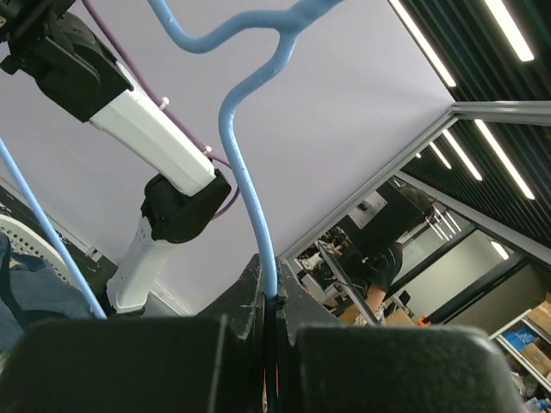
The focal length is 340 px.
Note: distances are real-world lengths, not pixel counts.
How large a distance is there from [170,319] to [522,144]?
10.087ft

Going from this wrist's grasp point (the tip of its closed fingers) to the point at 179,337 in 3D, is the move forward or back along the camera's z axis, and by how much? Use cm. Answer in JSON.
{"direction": "back", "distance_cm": 11.0}

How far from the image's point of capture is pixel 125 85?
308 mm

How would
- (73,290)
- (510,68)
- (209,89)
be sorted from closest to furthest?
(73,290), (209,89), (510,68)

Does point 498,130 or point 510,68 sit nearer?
point 510,68

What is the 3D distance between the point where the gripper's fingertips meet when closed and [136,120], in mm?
265

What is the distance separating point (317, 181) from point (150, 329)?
2.928 ft

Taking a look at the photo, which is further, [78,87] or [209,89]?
[209,89]

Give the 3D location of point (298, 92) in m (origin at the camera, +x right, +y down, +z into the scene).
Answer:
(0.054, -0.292, 0.834)

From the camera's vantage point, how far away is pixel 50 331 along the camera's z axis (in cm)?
3.2

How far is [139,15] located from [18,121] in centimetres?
40.2

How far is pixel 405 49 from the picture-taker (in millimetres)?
814

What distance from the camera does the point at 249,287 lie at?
0.321ft

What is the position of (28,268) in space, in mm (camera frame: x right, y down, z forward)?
(-395, 94, 528)

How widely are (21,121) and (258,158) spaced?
0.59 meters

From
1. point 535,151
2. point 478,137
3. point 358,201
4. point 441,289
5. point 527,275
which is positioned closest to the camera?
point 358,201

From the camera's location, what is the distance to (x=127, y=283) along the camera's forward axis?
1.873 feet

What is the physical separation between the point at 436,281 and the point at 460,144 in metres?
1.57

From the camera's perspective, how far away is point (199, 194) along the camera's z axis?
46.3cm

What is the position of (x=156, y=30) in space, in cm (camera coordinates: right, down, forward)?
(-28.1, -41.7, 77.3)

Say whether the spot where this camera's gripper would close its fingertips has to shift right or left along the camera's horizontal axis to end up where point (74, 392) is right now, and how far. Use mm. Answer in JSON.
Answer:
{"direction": "left", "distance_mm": 16}

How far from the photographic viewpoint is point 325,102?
33.30 inches

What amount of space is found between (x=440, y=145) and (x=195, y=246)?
9.940 ft

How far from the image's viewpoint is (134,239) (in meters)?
0.54

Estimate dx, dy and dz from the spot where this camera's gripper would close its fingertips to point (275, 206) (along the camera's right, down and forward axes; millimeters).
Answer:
(-3, -29, 778)

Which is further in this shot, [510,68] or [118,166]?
[510,68]

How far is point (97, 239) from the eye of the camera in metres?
0.92
